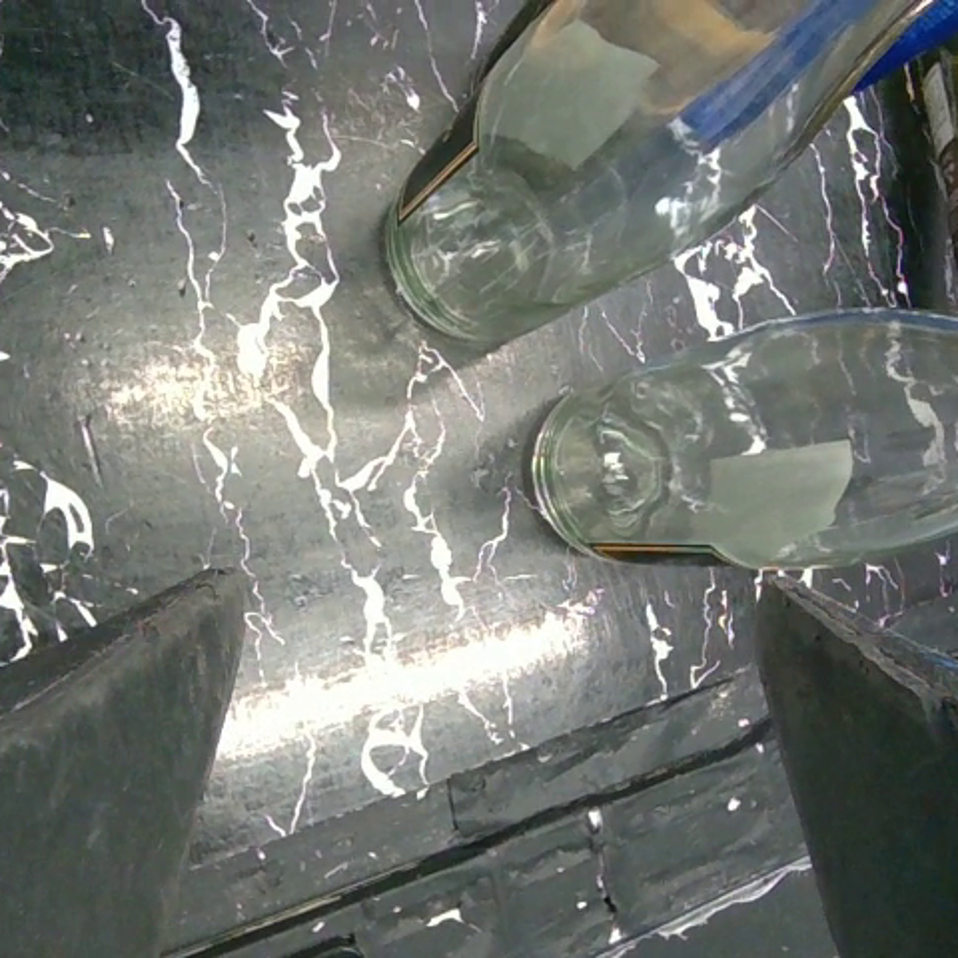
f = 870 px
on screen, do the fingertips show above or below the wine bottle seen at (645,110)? The fingertips appear below the wine bottle seen at (645,110) in the image.
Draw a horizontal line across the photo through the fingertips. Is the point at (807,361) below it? No.
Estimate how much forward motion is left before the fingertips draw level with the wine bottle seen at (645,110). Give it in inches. Close to 5.1 in.
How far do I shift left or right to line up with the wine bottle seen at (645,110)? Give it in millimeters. Close to 37 mm to the right.
